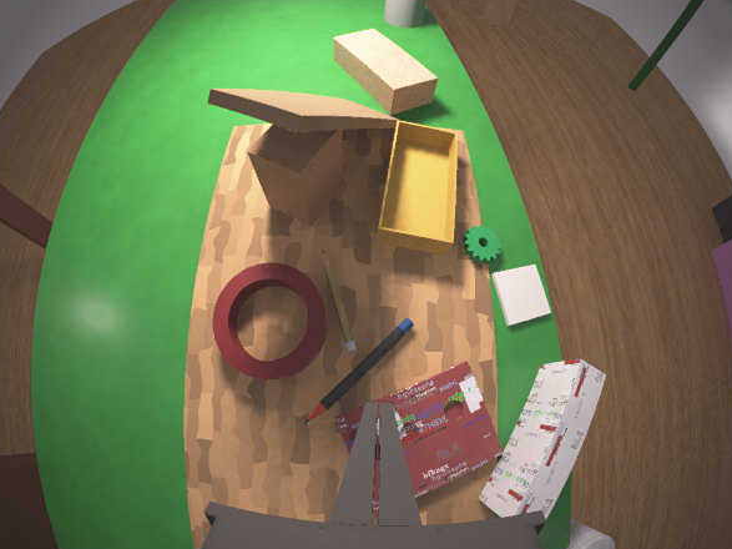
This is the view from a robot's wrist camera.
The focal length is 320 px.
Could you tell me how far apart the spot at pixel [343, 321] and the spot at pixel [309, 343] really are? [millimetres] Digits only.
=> 40
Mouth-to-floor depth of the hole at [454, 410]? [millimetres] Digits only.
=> 5
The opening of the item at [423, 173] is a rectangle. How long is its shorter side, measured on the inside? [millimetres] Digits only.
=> 69
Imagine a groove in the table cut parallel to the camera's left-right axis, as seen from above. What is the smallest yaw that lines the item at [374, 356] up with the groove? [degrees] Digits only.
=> 45
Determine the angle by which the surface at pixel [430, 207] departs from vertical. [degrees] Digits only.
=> 90
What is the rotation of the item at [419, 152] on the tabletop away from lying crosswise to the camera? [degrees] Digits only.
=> 80
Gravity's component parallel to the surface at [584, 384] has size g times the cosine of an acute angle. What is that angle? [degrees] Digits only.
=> 90
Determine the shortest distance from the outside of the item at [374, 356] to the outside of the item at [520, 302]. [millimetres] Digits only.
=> 101
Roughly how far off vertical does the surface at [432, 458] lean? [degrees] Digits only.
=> 90
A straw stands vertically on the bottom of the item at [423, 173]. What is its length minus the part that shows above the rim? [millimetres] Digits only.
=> 30
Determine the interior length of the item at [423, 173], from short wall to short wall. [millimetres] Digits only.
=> 148
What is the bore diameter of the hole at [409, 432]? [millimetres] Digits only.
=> 18
